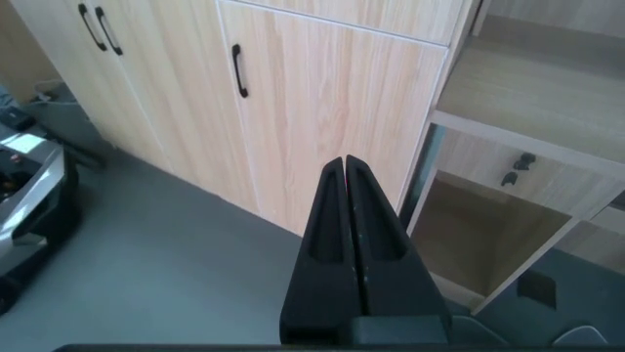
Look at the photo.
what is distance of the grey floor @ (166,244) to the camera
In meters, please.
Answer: Approximately 1.068 meters.
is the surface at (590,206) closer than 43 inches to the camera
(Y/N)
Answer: Y.
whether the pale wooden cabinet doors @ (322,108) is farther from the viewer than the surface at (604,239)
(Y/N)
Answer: N.
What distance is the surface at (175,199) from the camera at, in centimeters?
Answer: Approximately 118.0 centimeters.
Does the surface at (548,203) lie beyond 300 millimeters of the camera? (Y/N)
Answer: Y.
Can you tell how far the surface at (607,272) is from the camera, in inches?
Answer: Approximately 39.8 inches.
